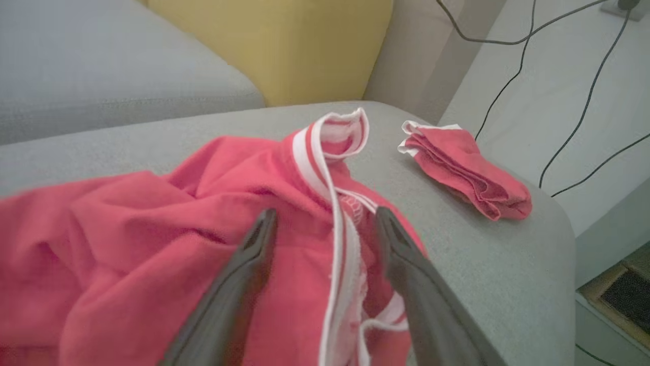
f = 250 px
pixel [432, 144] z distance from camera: 30.0 cm
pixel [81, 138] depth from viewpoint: 22.8 cm
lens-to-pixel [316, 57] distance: 55.8 cm
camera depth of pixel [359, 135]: 14.3 cm
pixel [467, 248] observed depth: 25.0 cm
